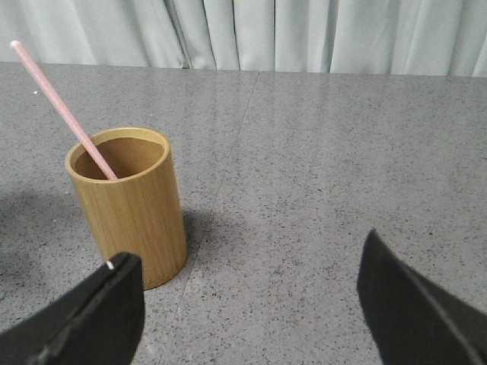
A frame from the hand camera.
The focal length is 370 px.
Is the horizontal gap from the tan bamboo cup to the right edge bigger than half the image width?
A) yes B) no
A
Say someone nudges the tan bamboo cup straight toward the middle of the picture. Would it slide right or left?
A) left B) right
B
